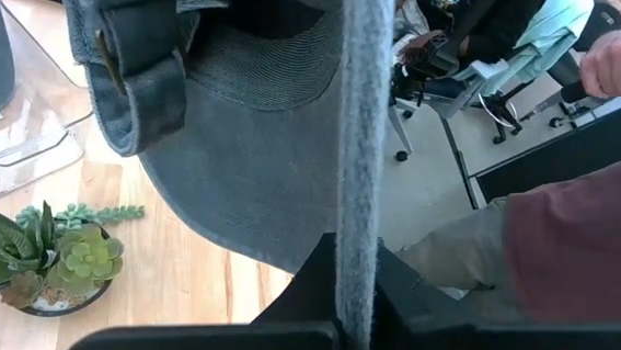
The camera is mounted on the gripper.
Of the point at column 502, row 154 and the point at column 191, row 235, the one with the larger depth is the point at column 502, row 154.
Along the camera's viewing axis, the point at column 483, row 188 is 94.2 in out.
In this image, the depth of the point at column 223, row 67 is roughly 6.5 in.
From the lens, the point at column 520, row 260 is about 31.8 in away.
